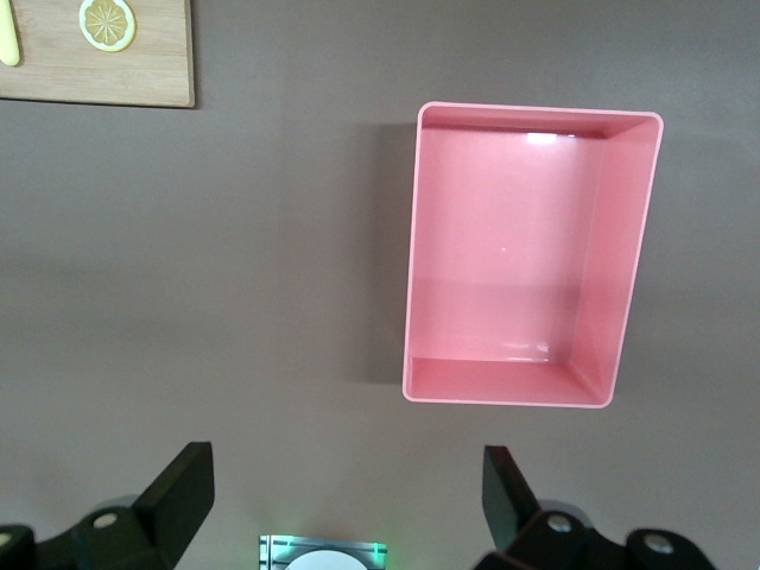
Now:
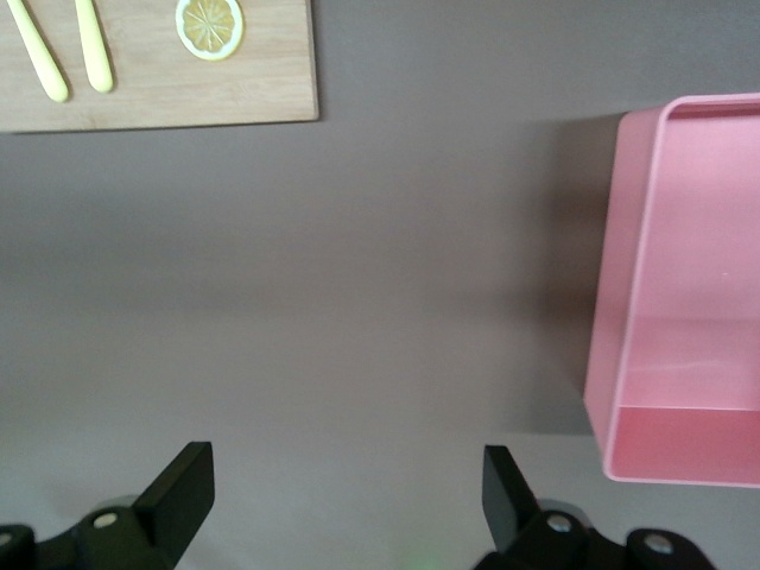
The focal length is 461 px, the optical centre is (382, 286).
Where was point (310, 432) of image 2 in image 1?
[177, 379]
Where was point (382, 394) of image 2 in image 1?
[241, 344]
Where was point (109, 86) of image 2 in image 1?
[16, 61]
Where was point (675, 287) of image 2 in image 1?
[468, 258]
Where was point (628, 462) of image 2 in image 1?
[421, 389]
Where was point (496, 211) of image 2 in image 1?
[332, 190]
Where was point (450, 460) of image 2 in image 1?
[299, 406]
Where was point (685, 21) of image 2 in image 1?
[459, 62]
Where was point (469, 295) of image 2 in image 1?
[312, 258]
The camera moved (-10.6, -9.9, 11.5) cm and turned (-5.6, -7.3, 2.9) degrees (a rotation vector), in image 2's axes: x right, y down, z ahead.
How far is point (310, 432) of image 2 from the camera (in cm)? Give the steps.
Same point in image 1: (177, 379)
Lens distortion: small
With the camera's turn undone = (177, 379) rotated by (5.6, 7.3, -2.9) degrees = (250, 338)
Parallax in y = 338 - 432 = -94 px
Pixels from centre = 338 - 286 = 52 px
Depth = (focal length * move down - pixels from centre * move ahead) / parallax = (461 * (-9.9) - 52 * 11.5) / (-94) = (-4563.9 - 598) / (-94) = -5161.9 / (-94) = 54.9 cm
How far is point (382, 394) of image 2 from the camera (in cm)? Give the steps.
Same point in image 1: (241, 344)
Lens distortion: small
With the camera's turn undone = (241, 344) rotated by (5.6, 7.3, -2.9) degrees = (306, 303)
Parallax in y = 303 - 394 = -91 px
Pixels from centre = 303 - 286 = 17 px
Depth = (focal length * move down - pixels from centre * move ahead) / parallax = (461 * (-9.9) - 17 * 11.5) / (-91) = (-4563.9 - 195.5) / (-91) = -4759.4 / (-91) = 52.3 cm
